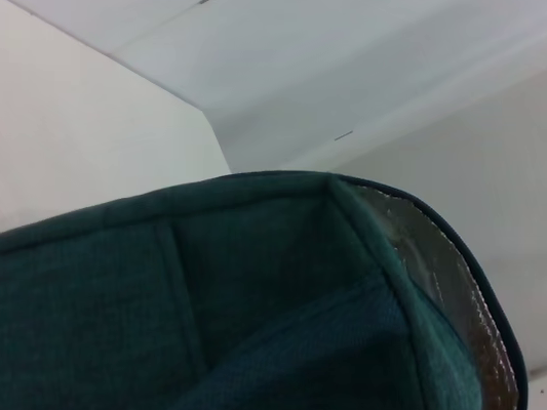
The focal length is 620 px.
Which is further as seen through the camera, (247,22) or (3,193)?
(247,22)

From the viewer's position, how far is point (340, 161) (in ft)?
4.662

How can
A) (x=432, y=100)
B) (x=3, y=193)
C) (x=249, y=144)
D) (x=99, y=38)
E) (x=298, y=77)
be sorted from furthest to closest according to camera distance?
(x=432, y=100) > (x=249, y=144) > (x=298, y=77) > (x=99, y=38) > (x=3, y=193)

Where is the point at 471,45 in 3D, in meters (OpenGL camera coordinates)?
(0.308, 0.249, -0.982)

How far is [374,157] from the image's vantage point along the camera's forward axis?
1434 mm

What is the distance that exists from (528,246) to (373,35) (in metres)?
0.828

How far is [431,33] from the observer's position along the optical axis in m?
0.860

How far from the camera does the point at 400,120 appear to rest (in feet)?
4.165

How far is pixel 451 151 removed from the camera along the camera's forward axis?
4.596ft

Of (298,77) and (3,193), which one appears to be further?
(298,77)

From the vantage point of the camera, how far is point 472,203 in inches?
55.58

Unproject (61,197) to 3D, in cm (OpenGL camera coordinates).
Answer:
(-14.3, 0.5, -42.4)

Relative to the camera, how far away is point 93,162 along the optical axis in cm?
48.8

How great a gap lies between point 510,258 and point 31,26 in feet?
3.982

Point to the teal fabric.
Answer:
(211, 323)

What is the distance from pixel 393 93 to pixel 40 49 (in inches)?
27.84

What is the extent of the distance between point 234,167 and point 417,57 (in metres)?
0.379

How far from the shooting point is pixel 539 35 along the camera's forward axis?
1065mm
